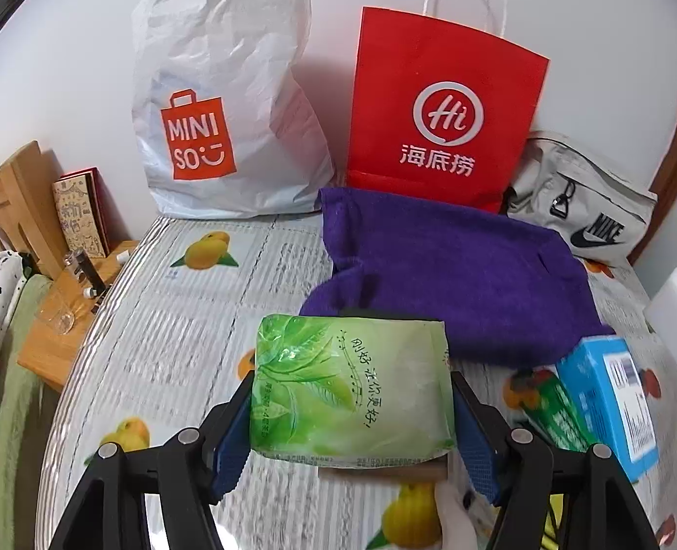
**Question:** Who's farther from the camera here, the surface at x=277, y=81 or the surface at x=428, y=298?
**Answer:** the surface at x=428, y=298

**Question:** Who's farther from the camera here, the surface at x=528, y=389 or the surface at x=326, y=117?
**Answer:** the surface at x=326, y=117

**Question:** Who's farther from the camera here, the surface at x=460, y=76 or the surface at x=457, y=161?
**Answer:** the surface at x=457, y=161

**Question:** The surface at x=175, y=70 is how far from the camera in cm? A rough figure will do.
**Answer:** 21 centimetres

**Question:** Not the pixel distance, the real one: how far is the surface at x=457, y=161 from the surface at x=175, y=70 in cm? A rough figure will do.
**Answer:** 34 centimetres

